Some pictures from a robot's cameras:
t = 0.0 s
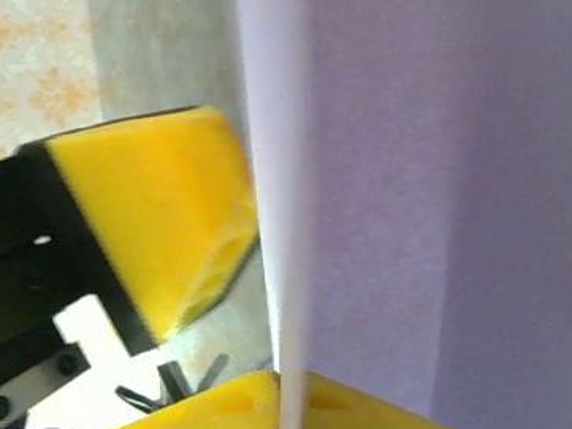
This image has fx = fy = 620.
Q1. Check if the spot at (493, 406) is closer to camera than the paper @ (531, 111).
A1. no

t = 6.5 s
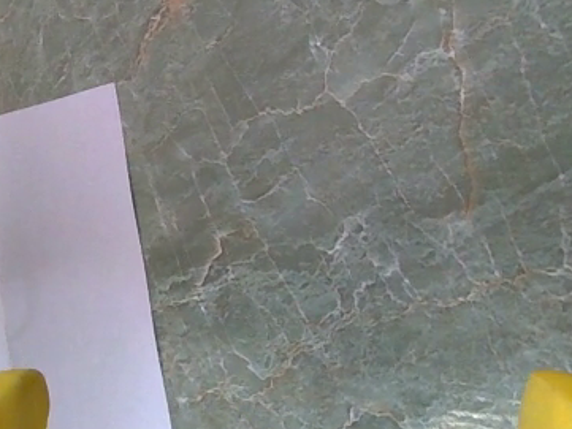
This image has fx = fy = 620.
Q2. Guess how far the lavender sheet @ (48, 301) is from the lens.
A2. 25.4 cm

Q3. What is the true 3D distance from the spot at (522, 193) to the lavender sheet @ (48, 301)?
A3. 20.0 cm

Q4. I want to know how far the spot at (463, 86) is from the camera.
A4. 12.1 cm

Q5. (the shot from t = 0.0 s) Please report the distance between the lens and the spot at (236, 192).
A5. 12.3 cm

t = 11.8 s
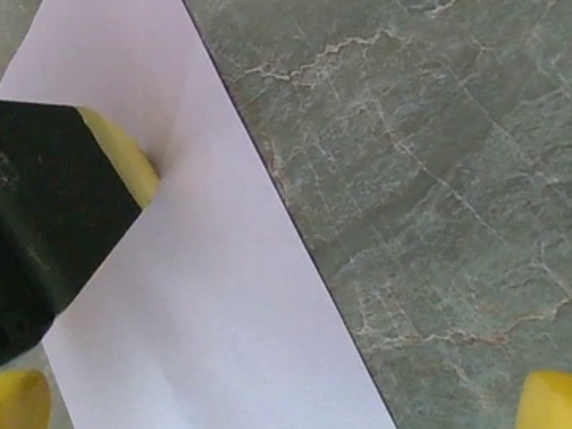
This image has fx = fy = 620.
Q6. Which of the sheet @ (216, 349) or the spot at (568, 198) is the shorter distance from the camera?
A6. the spot at (568, 198)

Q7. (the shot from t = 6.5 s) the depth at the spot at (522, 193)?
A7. 11.8 cm

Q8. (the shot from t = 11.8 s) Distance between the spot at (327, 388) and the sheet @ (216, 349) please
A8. 4.7 cm

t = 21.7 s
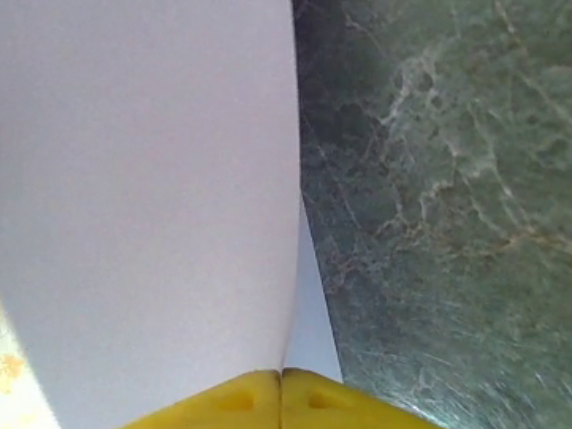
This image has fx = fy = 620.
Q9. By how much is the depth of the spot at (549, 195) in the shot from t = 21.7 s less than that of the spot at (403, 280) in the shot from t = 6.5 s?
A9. 7.6 cm

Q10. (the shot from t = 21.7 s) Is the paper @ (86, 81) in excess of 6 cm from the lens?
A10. yes

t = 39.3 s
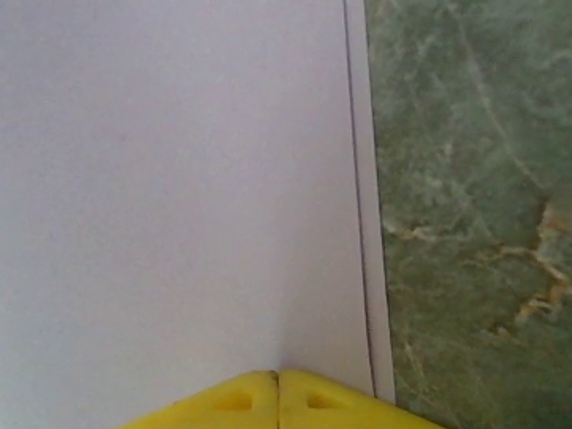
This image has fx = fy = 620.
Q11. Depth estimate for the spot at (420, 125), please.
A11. 6.2 cm

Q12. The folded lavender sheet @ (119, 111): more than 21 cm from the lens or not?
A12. no

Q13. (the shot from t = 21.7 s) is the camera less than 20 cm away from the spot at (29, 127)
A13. yes

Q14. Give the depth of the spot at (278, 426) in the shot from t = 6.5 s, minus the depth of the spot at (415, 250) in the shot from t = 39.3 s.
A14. 10.9 cm

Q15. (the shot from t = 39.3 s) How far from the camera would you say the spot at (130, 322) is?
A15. 11.2 cm

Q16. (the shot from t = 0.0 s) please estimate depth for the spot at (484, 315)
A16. 12.3 cm

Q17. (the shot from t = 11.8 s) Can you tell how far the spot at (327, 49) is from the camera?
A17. 14.5 cm

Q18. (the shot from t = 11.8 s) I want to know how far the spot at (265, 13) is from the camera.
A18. 15.6 cm

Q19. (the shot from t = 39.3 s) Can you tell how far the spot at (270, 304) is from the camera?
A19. 8.7 cm

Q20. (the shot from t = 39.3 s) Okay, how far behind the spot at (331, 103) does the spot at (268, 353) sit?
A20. 2.4 cm

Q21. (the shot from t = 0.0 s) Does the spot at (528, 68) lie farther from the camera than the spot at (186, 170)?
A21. no

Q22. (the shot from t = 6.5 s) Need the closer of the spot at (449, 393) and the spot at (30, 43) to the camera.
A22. the spot at (449, 393)

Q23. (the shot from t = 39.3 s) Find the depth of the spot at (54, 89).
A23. 10.0 cm

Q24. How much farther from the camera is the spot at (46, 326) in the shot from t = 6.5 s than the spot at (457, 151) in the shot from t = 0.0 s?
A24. 14.3 cm

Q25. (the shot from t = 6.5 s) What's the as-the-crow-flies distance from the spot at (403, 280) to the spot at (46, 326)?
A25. 17.6 cm

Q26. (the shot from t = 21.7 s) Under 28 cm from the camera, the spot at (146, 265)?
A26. yes

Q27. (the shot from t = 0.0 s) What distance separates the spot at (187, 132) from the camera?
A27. 12.7 cm

